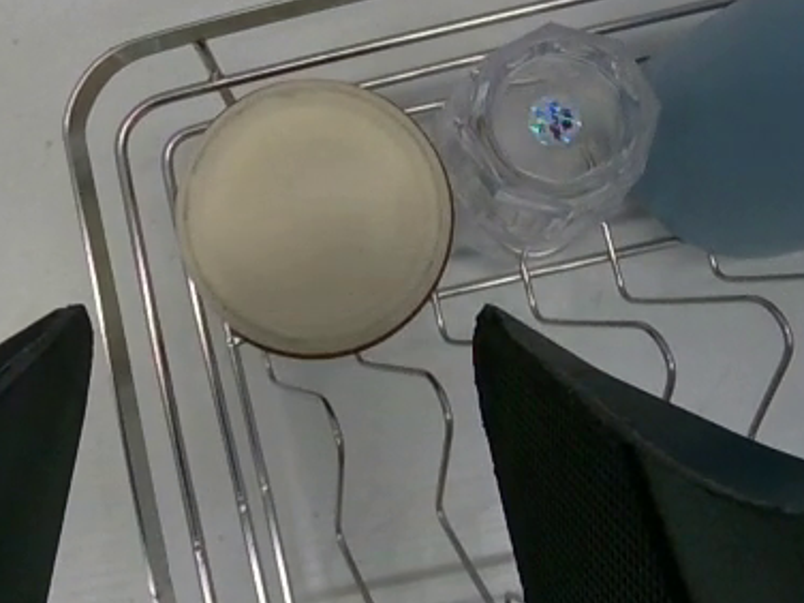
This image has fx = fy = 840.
If you cut the photo vertically between the upturned beige cup near 315,214 and the light blue tumbler near 802,97, would the light blue tumbler near 802,97 be on the right-hand piece?
A: yes B: no
Answer: A
If this photo were turned upside down, which would then appear lower in it: the light blue tumbler near 802,97 or the upturned beige cup near 315,214?
A: the upturned beige cup B: the light blue tumbler
Answer: B
If I drag the upturned beige cup near 315,214 straight toward the light blue tumbler near 802,97, which way does it move in the image, right or left?
A: right B: left
Answer: A
Suppose the wrist-camera picture is spun 180 degrees. Of the light blue tumbler near 802,97 or the upturned beige cup near 315,214, which ends up closer to the image's top?
A: the light blue tumbler B: the upturned beige cup
Answer: B
